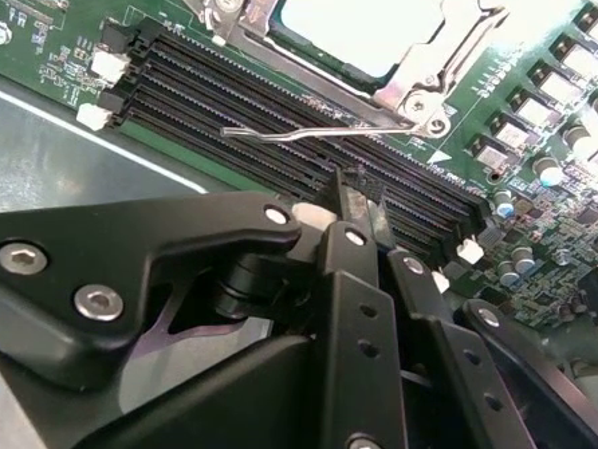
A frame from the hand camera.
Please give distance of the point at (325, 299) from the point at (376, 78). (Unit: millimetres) Taking depth into account, the point at (325, 299) and the point at (376, 78) are 100mm apart.
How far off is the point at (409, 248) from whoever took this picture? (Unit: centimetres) Looking through the camera, the point at (409, 248) is about 21.8cm away.
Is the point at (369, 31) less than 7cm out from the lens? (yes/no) No.
